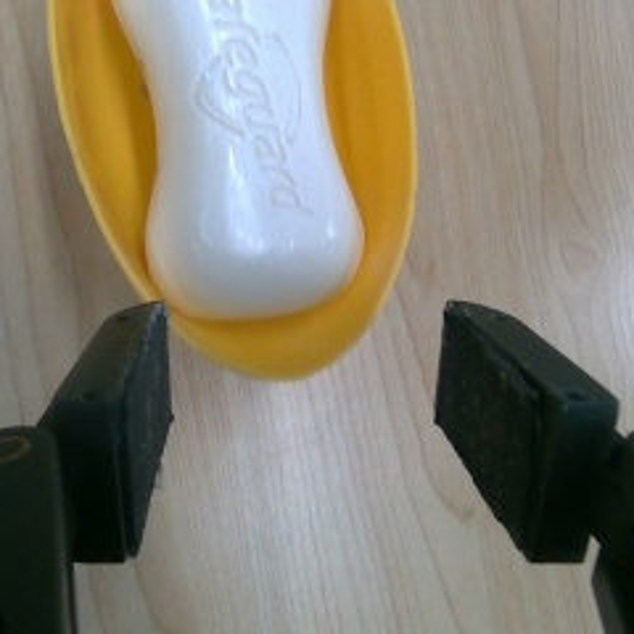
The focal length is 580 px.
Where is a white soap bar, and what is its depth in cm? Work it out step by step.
Position in the image: (254, 225)
Edges: (158, 163), (331, 140)
Span in the image = √((331 − 158)² + (163 − 140)²) = 175 px
Physical span ≈ 3.9 cm
Distance = focal length × physical span / span in the image = 580 × 3.9 / 175 = 12.9 cm
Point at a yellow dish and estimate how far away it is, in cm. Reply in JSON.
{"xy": [276, 350], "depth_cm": 13.0}
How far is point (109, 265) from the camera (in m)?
0.17
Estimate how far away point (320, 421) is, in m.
0.18
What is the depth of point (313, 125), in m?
0.13
